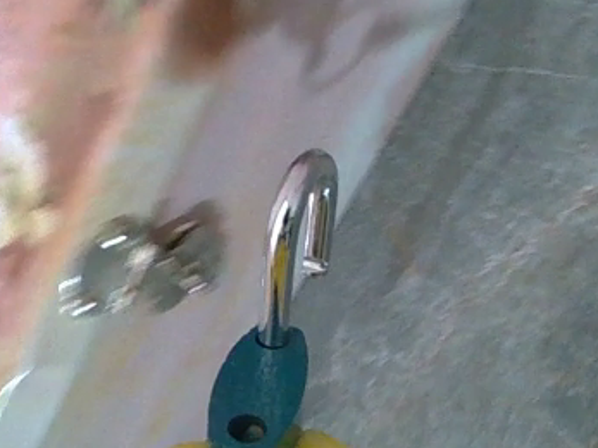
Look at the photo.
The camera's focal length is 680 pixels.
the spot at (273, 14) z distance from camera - 121 millimetres
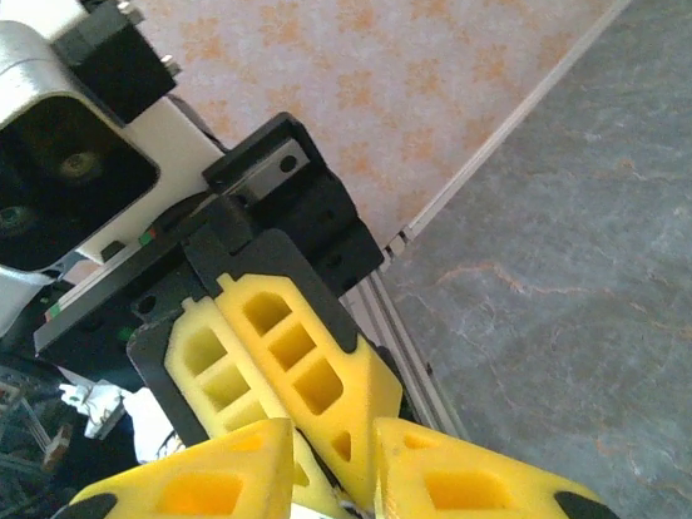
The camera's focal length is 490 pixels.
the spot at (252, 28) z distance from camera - 575 millimetres
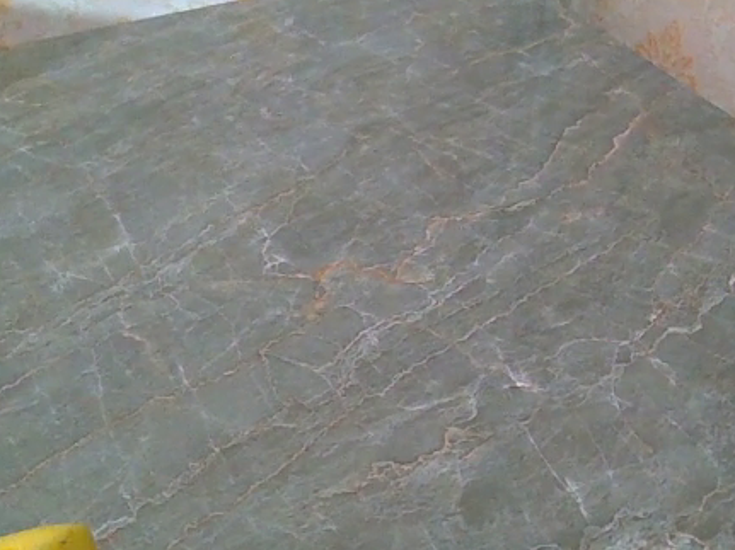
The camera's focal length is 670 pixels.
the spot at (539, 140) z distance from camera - 297 millimetres
